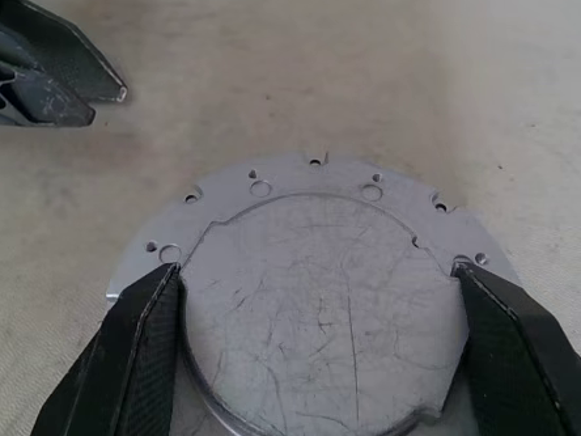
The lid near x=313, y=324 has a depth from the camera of 3.8 inches.
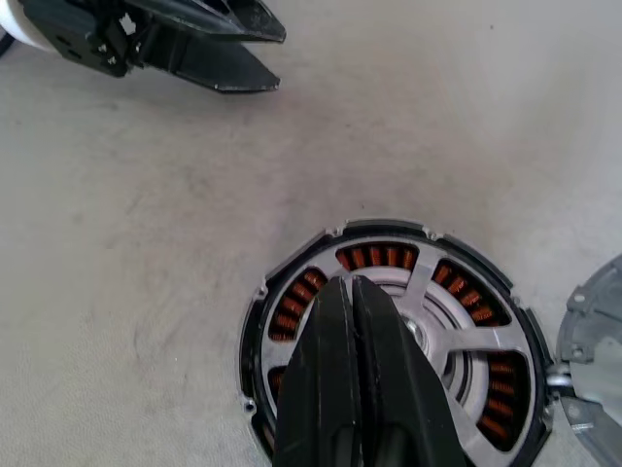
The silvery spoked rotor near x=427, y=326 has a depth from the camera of 4.2 inches.
